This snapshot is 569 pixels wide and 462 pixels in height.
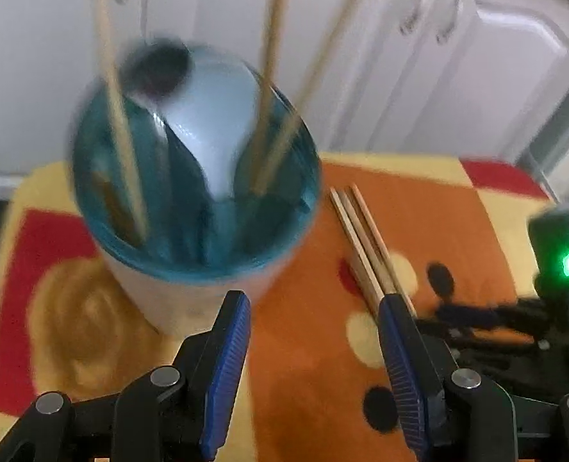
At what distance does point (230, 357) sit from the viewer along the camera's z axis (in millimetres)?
93

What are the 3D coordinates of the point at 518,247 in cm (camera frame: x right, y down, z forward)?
(24.5, 2.0, 36.3)

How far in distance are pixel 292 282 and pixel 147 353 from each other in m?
0.117

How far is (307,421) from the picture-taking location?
0.764 feet

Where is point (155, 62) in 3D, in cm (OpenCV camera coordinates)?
(-6.7, -8.4, 18.0)

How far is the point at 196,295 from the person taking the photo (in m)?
0.169

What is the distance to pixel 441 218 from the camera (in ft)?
1.191

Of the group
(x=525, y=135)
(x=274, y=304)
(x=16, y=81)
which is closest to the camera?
(x=274, y=304)

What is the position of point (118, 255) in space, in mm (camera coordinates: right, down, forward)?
(-66, 10, 148)

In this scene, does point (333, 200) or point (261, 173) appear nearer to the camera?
point (261, 173)

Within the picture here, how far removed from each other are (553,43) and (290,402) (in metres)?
0.798

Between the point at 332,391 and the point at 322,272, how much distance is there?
9.4 centimetres

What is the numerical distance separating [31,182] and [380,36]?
1.780ft

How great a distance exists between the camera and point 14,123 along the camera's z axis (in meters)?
0.595

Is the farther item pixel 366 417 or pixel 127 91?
pixel 366 417

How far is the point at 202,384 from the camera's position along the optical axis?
80 millimetres

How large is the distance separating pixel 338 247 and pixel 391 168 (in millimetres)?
123

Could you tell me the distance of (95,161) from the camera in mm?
171

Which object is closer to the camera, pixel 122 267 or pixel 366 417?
pixel 122 267

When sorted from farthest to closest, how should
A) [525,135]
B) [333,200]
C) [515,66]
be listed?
[525,135] → [515,66] → [333,200]

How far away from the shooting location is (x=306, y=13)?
52.8 centimetres

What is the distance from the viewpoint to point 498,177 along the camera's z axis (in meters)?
0.424
